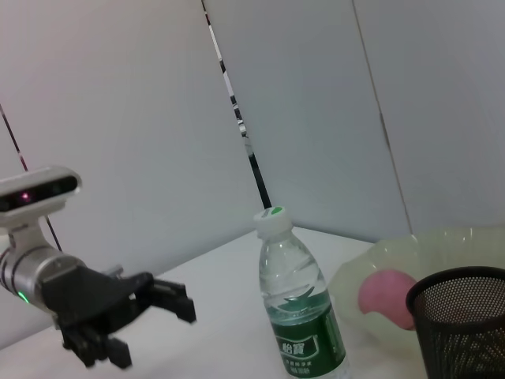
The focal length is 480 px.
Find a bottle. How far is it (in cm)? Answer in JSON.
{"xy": [296, 317], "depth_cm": 41.3}
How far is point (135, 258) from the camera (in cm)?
92.3
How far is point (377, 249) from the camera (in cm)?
58.7
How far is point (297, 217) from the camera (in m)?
0.943
